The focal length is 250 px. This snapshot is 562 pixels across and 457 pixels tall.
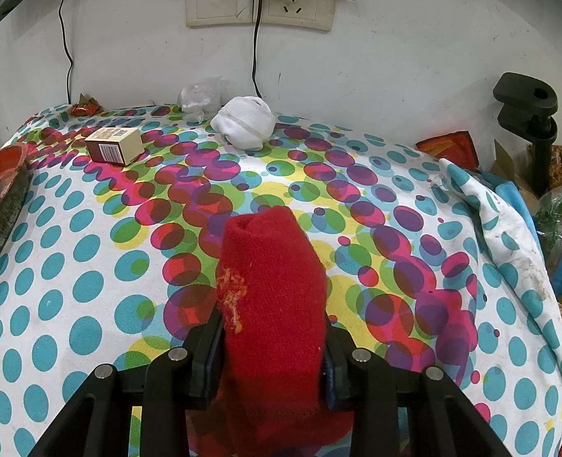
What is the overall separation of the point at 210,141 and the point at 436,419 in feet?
0.855

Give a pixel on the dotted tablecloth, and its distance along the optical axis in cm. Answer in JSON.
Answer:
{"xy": [64, 292], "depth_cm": 11.4}

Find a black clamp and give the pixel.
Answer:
(528, 116)

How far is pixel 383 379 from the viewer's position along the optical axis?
63 millimetres

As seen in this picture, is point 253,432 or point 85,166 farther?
point 85,166

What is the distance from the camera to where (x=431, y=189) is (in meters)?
0.216

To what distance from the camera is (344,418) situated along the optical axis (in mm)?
73

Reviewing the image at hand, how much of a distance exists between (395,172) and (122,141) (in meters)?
0.256

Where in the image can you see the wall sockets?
(252, 0)

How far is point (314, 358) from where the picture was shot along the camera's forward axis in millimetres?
74

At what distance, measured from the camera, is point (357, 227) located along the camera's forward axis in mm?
171

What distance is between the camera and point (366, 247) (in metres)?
0.160

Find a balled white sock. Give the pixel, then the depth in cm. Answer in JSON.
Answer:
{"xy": [246, 122], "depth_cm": 20.1}

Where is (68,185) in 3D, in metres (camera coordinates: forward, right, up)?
(0.181, -0.207, 0.046)

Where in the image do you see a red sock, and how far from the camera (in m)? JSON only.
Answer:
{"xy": [270, 292], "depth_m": 0.078}

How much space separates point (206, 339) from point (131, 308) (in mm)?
68

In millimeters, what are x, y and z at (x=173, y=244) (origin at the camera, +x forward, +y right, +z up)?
(149, -67, -10)

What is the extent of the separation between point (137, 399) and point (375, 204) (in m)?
0.194

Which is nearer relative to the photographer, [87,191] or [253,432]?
[253,432]

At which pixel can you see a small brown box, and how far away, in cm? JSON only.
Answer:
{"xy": [114, 144], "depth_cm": 18.3}

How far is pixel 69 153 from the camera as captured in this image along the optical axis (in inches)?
8.53

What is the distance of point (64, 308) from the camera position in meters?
0.107

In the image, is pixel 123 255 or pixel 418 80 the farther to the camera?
pixel 418 80
